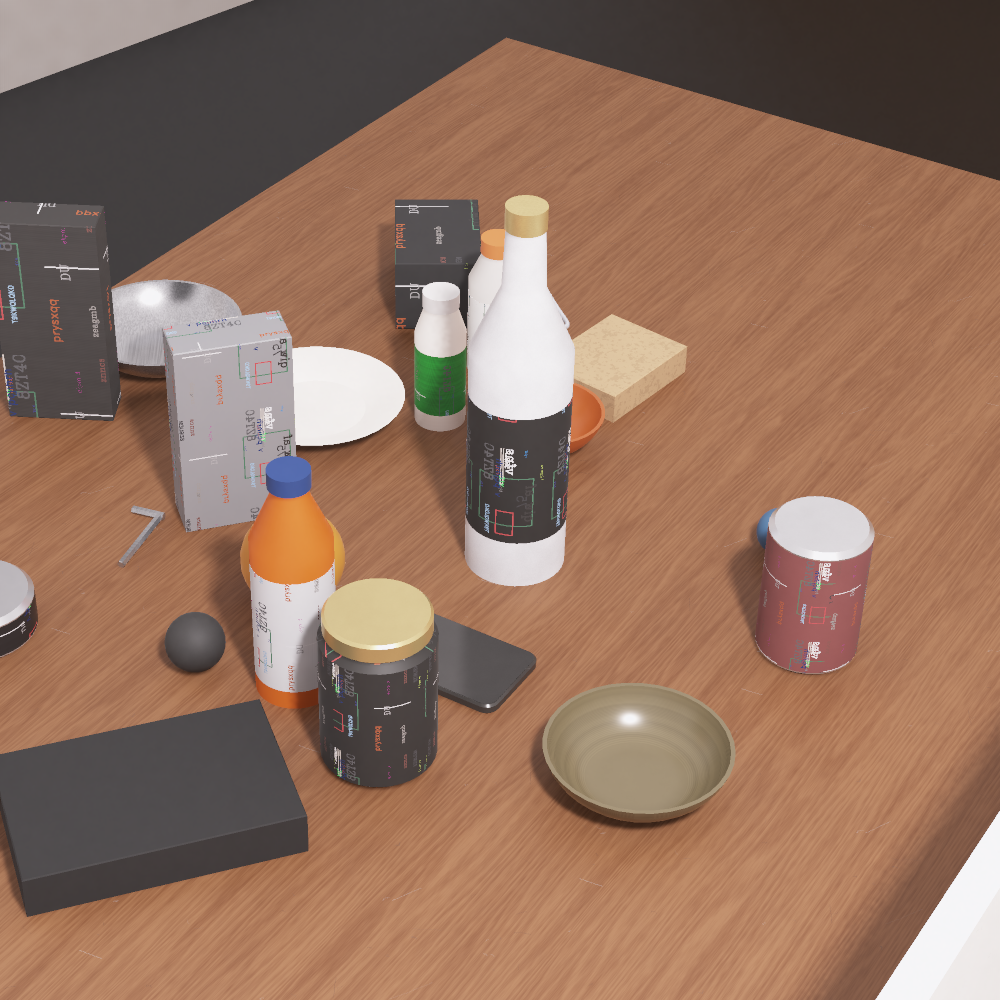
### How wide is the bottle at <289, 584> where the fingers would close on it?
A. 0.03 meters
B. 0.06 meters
B. 0.06 meters

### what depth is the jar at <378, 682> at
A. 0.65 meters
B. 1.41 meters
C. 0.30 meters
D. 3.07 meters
B. 1.41 meters

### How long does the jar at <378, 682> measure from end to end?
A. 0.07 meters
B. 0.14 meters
B. 0.14 meters

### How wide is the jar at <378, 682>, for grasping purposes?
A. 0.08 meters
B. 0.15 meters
A. 0.08 meters

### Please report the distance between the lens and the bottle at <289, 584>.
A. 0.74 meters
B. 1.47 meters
B. 1.47 meters

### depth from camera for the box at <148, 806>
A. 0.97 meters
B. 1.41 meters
B. 1.41 meters

